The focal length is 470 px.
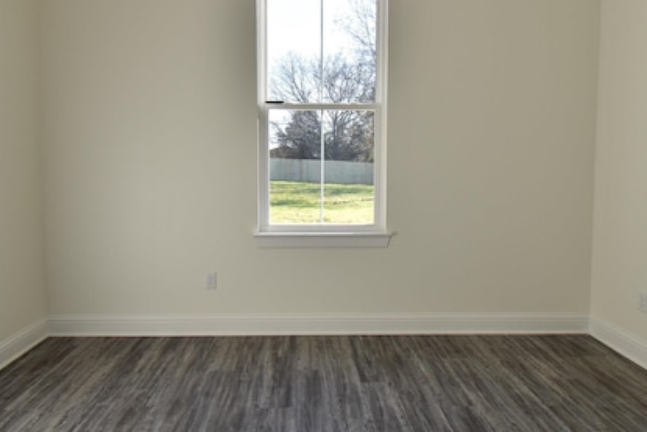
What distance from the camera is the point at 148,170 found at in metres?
3.12

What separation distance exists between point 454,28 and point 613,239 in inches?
67.9

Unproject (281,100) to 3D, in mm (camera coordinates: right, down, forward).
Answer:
(-289, -788, 3171)

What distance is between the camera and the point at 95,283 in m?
3.19

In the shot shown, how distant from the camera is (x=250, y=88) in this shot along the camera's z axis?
3092mm

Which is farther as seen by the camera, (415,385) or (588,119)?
(588,119)

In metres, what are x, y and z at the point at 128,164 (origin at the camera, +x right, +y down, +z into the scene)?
(-1.30, -0.35, 3.11)

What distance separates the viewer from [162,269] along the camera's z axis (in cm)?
320

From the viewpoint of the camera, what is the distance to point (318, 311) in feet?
10.7

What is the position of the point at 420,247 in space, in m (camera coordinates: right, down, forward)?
(0.66, 0.21, 3.25)

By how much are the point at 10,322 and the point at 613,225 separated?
12.5 feet

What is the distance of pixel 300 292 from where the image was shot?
3.26 metres

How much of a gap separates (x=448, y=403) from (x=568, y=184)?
5.82 ft

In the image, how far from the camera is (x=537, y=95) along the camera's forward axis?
10.4 feet

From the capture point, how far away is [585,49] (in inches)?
123

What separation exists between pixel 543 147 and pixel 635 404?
1.61 meters

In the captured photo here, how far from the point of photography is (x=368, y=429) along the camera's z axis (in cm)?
214

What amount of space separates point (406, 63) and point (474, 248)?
134cm

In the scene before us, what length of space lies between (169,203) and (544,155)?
256cm

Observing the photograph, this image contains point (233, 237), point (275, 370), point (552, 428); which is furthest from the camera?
point (233, 237)

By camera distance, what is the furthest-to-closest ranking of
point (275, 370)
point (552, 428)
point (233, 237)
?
point (233, 237) → point (275, 370) → point (552, 428)

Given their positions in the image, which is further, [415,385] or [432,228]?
[432,228]
